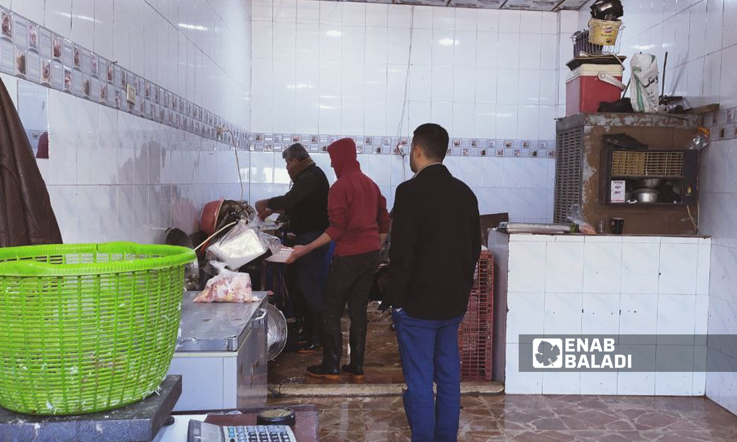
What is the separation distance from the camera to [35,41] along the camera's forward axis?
2210 millimetres

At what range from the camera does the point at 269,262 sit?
505cm

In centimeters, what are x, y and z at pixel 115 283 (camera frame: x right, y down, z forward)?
(-46, 11, 114)

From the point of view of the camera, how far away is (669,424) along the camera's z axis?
383 cm

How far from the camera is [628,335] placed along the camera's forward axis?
4.36 meters

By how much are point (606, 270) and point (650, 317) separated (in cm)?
46

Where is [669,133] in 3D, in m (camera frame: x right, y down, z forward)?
(2.14, -0.62, 4.48)

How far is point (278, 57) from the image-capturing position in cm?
728

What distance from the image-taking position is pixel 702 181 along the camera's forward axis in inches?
177

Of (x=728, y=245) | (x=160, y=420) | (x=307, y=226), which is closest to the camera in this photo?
(x=160, y=420)

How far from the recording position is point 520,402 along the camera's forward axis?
4186 millimetres

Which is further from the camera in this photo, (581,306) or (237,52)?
(237,52)

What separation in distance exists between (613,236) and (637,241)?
6.7 inches

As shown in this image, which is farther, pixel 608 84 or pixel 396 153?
pixel 396 153

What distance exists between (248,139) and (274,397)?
3.77m

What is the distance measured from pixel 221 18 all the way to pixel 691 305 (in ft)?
14.4

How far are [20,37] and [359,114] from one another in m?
5.39

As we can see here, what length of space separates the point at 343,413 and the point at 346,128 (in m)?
4.11

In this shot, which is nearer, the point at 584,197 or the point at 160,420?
the point at 160,420

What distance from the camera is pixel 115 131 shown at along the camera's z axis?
2985 mm

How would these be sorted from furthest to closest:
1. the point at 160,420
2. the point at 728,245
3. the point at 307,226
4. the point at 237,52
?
the point at 237,52, the point at 307,226, the point at 728,245, the point at 160,420

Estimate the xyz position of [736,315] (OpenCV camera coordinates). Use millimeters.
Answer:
(2370, 609, 4050)

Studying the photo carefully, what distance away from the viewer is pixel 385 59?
735cm
